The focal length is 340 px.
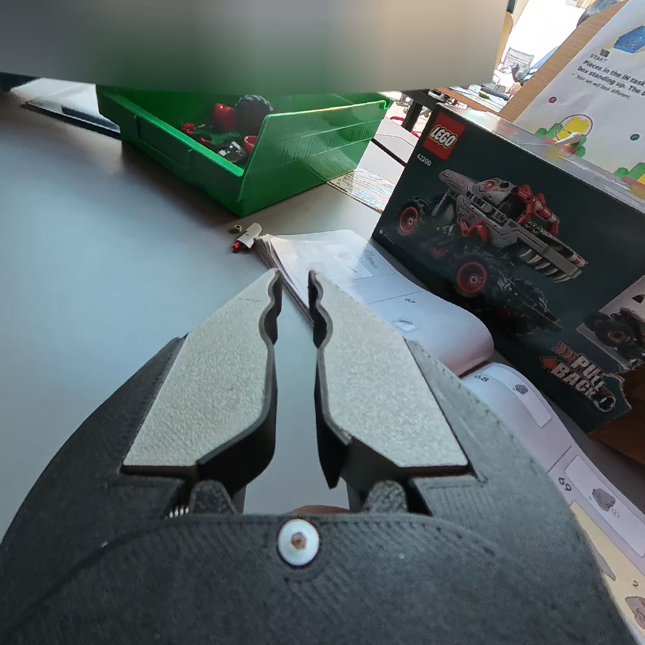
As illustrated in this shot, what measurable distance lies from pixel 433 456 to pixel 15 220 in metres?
0.324

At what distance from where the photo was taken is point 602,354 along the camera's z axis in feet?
0.859

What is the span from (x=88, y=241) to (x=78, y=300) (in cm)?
6.4

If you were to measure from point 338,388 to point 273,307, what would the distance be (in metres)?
0.040

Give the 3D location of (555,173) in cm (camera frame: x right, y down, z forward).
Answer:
(16.2, -10.7, 25.2)

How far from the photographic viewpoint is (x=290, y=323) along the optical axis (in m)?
0.262

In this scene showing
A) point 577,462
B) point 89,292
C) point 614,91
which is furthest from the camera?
point 614,91

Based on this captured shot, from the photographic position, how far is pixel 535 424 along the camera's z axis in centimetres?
25.7

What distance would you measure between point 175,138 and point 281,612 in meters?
0.358

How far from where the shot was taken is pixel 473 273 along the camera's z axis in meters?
0.316

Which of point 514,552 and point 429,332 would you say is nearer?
point 514,552

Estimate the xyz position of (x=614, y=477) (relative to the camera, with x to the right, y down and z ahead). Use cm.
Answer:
(20.3, 10.7, 26.5)

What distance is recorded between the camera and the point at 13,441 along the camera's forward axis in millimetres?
153

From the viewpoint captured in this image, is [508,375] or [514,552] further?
[508,375]

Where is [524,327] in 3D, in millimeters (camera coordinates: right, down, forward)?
(163, 2, 297)

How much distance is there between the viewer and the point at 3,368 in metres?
0.171

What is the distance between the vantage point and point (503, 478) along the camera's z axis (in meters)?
0.067

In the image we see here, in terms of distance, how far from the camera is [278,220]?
35.6 centimetres

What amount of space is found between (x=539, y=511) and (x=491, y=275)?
0.275 metres

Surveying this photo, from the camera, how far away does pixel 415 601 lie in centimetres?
4.7

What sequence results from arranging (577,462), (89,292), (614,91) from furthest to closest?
(614,91) > (577,462) > (89,292)

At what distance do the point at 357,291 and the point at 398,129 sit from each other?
63.3 cm
